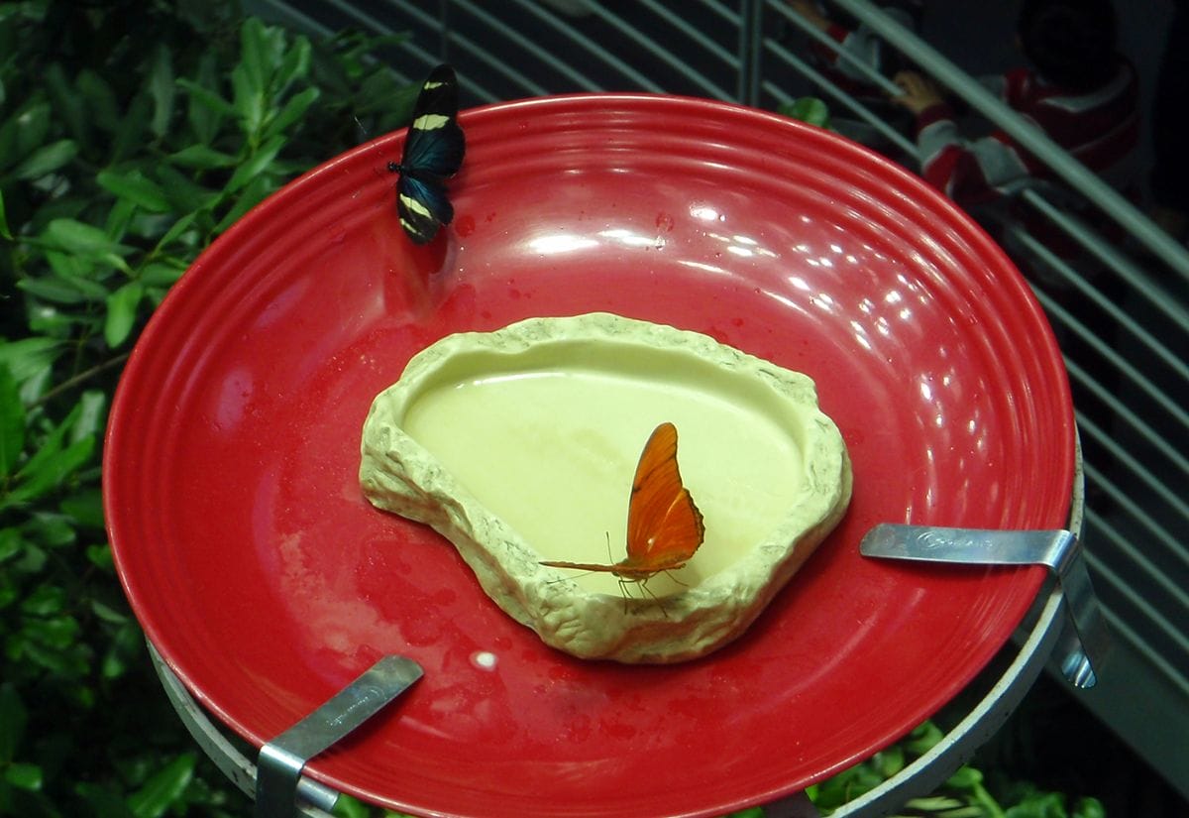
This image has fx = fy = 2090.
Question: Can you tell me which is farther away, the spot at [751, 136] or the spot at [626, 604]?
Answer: the spot at [751, 136]

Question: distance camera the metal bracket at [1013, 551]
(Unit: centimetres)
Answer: approx. 66.1 cm

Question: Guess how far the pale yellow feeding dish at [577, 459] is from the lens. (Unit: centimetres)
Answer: approx. 72.3 cm

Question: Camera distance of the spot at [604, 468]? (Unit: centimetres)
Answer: approx. 71.8 cm

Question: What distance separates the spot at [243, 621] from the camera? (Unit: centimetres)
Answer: approx. 69.0 cm

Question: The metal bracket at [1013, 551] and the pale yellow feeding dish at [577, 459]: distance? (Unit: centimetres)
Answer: approx. 15.4 cm

